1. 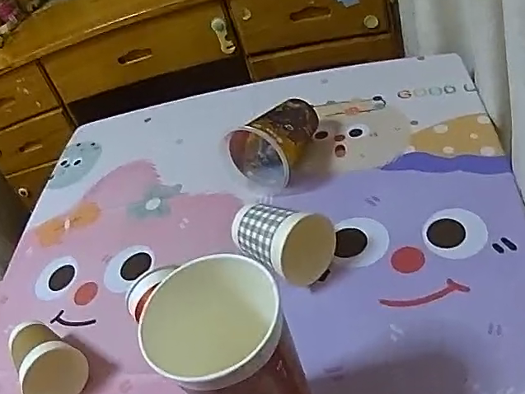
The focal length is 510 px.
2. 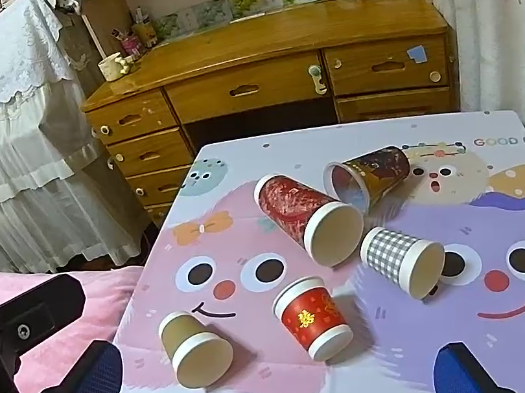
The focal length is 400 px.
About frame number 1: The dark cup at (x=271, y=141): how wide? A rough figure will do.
9 cm
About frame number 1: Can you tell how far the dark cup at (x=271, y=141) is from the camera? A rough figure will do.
70 cm
